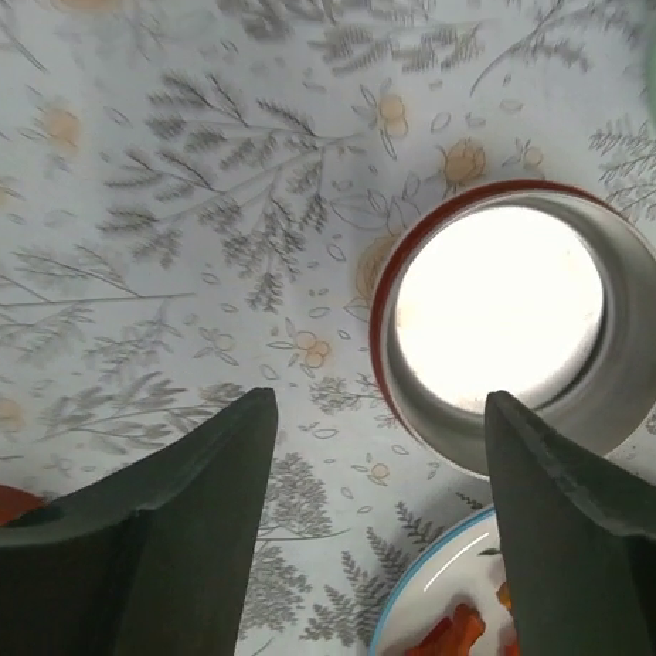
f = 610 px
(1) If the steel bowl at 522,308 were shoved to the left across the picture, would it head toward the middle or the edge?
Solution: The middle.
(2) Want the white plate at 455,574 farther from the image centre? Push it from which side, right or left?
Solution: Left.
